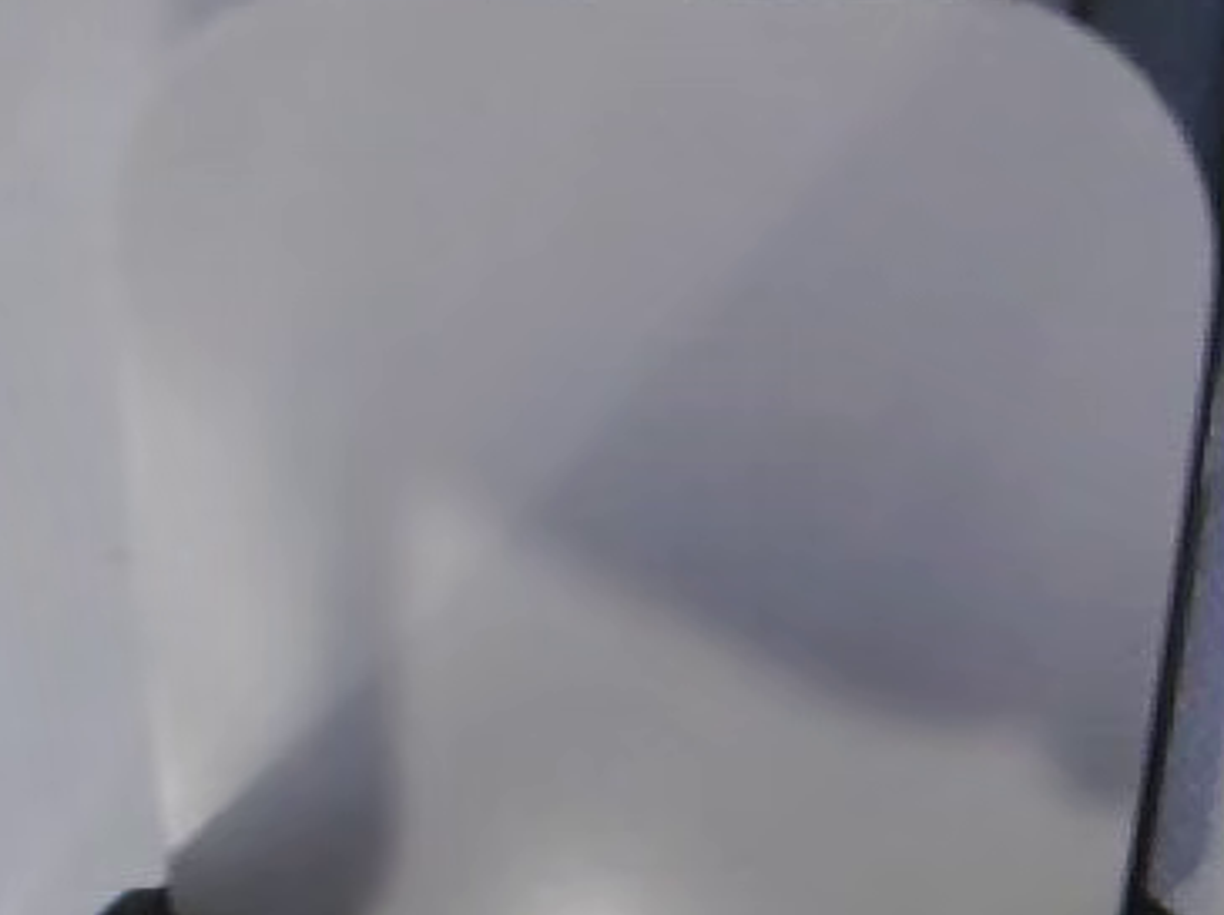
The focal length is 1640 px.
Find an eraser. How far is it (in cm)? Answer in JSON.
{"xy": [665, 571], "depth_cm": 9.4}
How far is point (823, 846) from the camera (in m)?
0.099
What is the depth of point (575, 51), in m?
0.086
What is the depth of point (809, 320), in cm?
8.9
